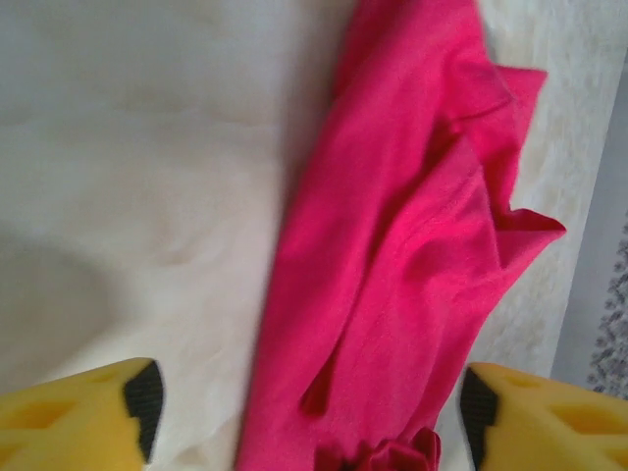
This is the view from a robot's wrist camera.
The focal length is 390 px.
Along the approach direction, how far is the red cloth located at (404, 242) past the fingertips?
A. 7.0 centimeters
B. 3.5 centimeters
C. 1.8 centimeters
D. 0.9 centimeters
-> A.
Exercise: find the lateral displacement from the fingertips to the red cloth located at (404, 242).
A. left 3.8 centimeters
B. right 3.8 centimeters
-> B.
